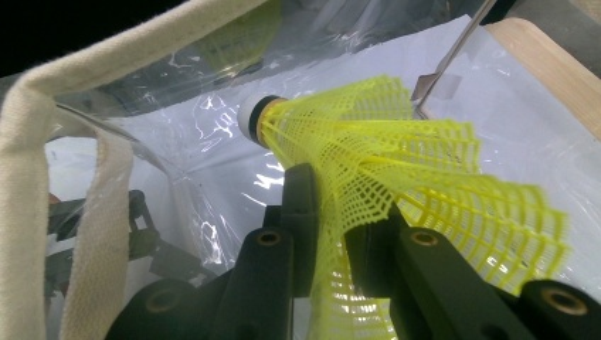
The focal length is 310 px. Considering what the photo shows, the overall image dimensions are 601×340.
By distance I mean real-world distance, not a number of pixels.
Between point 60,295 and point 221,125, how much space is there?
19.6cm

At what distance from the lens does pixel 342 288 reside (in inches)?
3.42

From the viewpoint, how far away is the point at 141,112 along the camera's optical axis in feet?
0.99

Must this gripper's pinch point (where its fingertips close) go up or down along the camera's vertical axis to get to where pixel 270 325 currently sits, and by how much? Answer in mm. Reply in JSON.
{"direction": "down", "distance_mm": 16}

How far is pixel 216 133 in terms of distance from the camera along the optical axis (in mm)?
290

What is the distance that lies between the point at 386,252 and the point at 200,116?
261mm

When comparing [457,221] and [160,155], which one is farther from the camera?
[160,155]

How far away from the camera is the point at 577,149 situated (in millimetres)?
288

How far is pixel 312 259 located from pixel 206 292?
2.9 centimetres

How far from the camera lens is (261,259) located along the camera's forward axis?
2.55 inches

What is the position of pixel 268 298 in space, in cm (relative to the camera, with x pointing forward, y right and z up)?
(5.4, -0.5, -2.2)

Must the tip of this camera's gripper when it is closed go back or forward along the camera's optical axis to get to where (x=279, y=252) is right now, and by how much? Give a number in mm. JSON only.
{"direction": "back", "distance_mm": 46}

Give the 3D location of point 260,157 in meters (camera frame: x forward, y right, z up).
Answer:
(0.279, -0.036, 0.011)

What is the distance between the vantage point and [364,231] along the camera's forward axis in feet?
0.26

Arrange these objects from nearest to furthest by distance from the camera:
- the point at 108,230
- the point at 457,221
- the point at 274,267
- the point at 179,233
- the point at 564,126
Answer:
1. the point at 274,267
2. the point at 108,230
3. the point at 457,221
4. the point at 179,233
5. the point at 564,126

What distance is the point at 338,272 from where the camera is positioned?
8.6 cm

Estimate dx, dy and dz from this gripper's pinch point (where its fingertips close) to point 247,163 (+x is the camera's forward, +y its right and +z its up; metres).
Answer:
(0.164, -0.056, 0.014)

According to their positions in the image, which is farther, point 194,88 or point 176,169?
point 194,88

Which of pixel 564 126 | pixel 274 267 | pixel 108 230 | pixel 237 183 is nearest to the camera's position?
pixel 274 267

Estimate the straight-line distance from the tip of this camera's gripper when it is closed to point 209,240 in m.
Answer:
0.16

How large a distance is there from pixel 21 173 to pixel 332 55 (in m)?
0.32

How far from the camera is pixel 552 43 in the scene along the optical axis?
382 millimetres

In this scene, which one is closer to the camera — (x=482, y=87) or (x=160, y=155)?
(x=160, y=155)

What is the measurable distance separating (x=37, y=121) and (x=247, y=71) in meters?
0.28

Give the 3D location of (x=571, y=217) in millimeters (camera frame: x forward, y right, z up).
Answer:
(257, 230, -40)

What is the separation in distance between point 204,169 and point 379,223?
0.723ft

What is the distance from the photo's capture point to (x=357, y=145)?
0.10 metres
